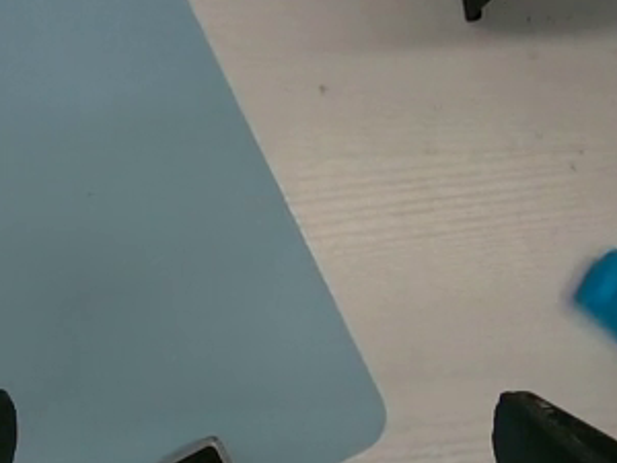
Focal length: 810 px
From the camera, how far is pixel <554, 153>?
Approx. 31.3 cm.

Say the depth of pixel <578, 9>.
Approx. 32.3 cm.

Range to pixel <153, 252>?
Approx. 27.8 cm.

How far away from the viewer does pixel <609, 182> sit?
Approx. 31.6 cm.

